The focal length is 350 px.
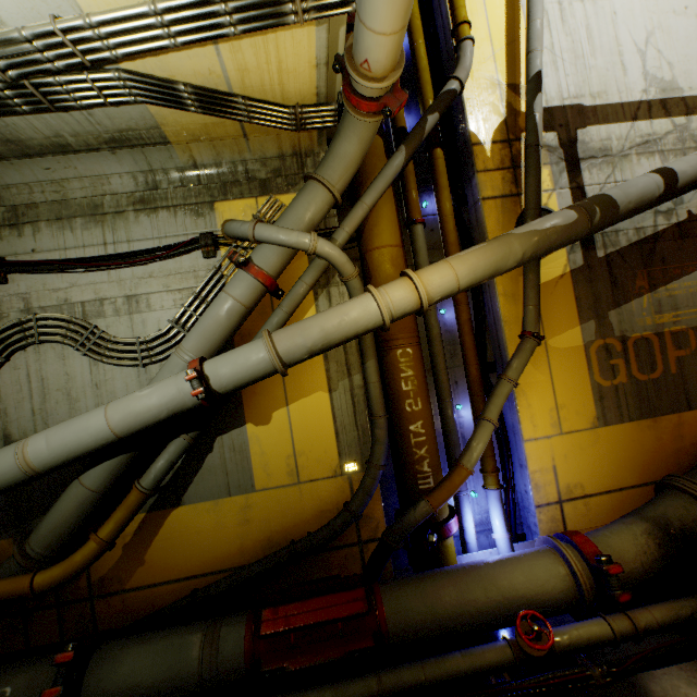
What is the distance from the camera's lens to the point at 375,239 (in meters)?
5.37

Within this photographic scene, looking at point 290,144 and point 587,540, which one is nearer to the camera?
point 587,540

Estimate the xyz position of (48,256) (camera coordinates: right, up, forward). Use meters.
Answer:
(-4.47, 1.37, 5.19)

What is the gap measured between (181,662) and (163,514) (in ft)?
6.01

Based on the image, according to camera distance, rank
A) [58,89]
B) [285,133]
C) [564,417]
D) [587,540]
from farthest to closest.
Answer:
[564,417] > [285,133] > [587,540] > [58,89]

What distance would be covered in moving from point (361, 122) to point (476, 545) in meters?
6.37

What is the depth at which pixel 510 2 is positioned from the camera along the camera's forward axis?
6020mm

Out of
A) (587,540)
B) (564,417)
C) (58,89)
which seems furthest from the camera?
(564,417)

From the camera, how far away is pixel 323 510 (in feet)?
17.5

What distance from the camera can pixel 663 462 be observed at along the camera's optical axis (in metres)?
5.82

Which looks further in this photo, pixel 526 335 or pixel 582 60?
pixel 582 60

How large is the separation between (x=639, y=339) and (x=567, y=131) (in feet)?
12.3

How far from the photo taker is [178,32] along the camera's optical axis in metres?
3.29

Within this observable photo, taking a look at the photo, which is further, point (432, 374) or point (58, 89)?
point (432, 374)

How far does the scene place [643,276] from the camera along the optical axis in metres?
5.96

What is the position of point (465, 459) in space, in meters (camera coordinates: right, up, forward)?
(1.66, -1.57, 4.94)

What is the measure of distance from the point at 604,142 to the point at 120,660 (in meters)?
10.2

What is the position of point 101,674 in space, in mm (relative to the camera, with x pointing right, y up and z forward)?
(-2748, -3634, 3883)

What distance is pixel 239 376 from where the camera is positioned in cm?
415

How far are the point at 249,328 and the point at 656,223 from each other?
23.4ft

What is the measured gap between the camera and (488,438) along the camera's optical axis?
5.04 metres

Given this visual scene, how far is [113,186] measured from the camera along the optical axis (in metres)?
5.29

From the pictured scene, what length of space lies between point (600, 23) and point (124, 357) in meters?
9.76
